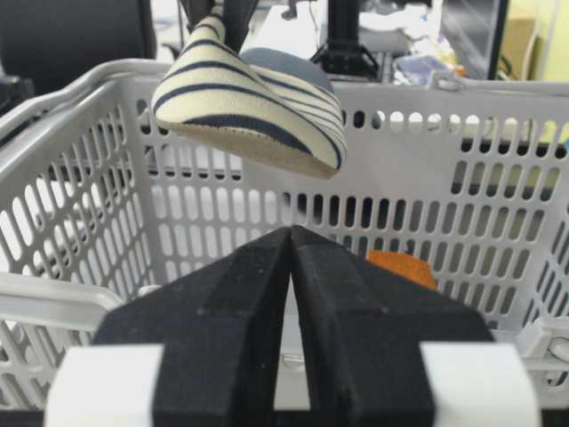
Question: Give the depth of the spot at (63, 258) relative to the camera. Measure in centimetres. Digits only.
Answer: 37.3

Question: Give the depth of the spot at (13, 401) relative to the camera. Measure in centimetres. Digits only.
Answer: 28.5

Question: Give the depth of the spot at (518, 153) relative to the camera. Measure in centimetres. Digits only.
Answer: 43.4

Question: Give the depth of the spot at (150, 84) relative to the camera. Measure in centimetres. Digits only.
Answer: 44.1

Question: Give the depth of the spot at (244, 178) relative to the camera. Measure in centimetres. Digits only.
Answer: 47.4

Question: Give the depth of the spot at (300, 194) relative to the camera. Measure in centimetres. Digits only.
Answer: 48.1

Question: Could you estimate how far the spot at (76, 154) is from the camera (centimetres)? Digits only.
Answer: 39.3

